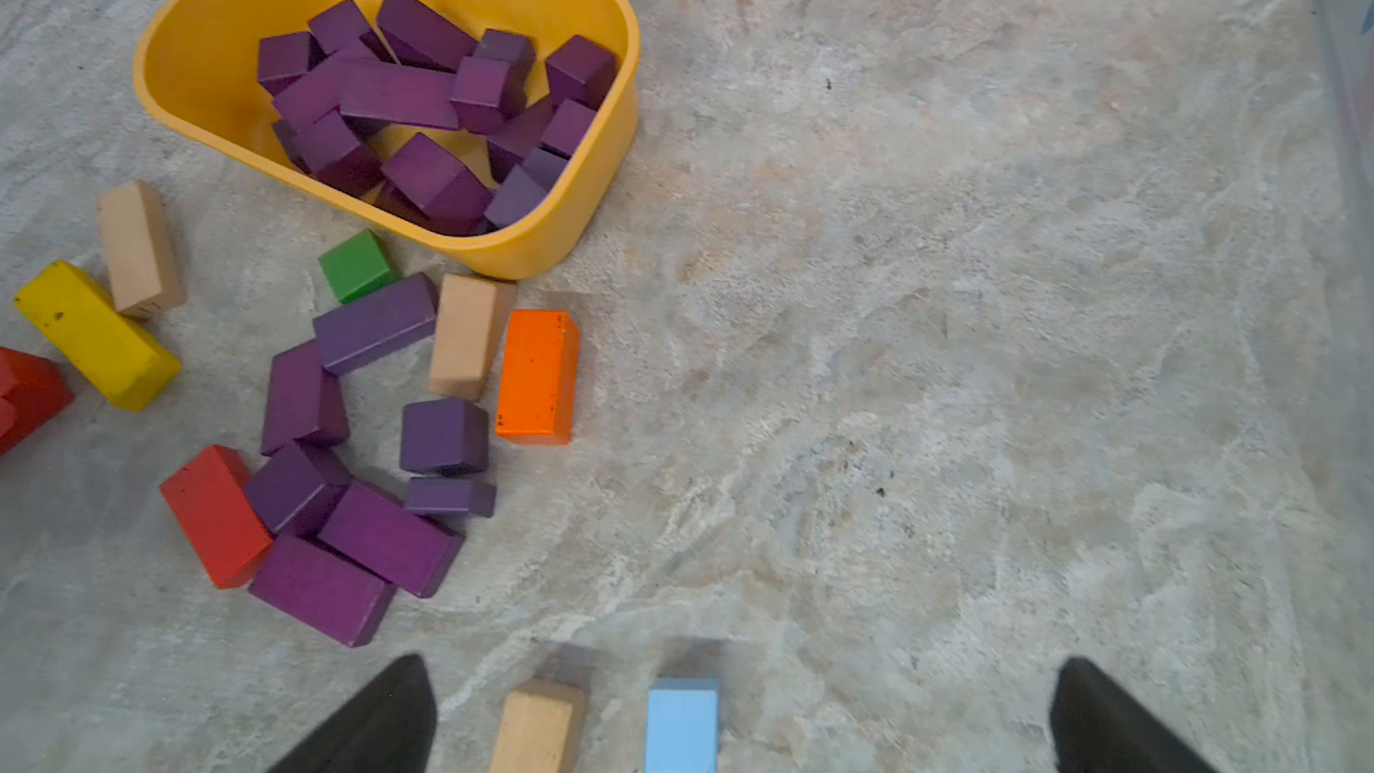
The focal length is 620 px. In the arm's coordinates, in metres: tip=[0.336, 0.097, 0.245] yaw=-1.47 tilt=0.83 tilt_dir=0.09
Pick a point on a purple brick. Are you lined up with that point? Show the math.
Purple brick: pixel (319, 588)
Spot straight below the gripper: (754, 624)
Gap right in the picture ≈ -0.210 m
Gap up in the picture ≈ 0.015 m
Picture right, in the arm's axes = (cos(yaw), sin(yaw)) = (cos(-1.47), sin(-1.47)) = (0.101, -0.995)
Picture up, in the arm's axes = (-sin(yaw), cos(yaw)) = (0.995, 0.101)
Move = gap right × picture right + gap up × picture up = -0.210 × (0.101, -0.995) + 0.015 × (0.995, 0.101) = (-0.006, 0.210) m
Goal = tip + move = (0.336, 0.097) + (-0.006, 0.210) = (0.330, 0.307) m
Length of the move = √((-0.006)² + 0.210²) = 0.210 m
Lined up (within 0.02 m)? 0.210 ≥ 0.02, so no
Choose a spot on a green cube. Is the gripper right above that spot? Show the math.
Green cube: pixel (356, 266)
Spot straight below the gripper: (754, 624)
Gap right in the picture ≈ -0.225 m
Gap up in the picture ≈ 0.173 m
Picture right, in the arm's axes = (cos(yaw), sin(yaw)) = (cos(-1.47), sin(-1.47)) = (0.101, -0.995)
Picture up, in the arm's axes = (-sin(yaw), cos(yaw)) = (0.995, 0.101)
Move = gap right × picture right + gap up × picture up = -0.225 × (0.101, -0.995) + 0.173 × (0.995, 0.101) = (0.149, 0.241) m
Goal = tip + move = (0.336, 0.097) + (0.149, 0.241) = (0.485, 0.338) m
Length of the move = √(0.149² + 0.241²) = 0.283 m
Lined up (within 0.02 m)? 0.283 ≥ 0.02, so no
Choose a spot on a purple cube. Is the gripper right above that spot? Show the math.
Purple cube: pixel (423, 36)
Spot straight below the gripper: (754, 624)
Gap right in the picture ≈ -0.198 m
Gap up in the picture ≈ 0.300 m
Picture right, in the arm's axes = (cos(yaw), sin(yaw)) = (cos(-1.47), sin(-1.47)) = (0.101, -0.995)
Picture up, in the arm's axes = (-sin(yaw), cos(yaw)) = (0.995, 0.101)
Move = gap right × picture right + gap up × picture up = -0.198 × (0.101, -0.995) + 0.300 × (0.995, 0.101) = (0.279, 0.227) m
Goal = tip + move = (0.336, 0.097) + (0.279, 0.227) = (0.615, 0.324) m
Length of the move = √(0.279² + 0.227²) = 0.360 m
Lined up (within 0.02 m)? 0.360 ≥ 0.02, so no
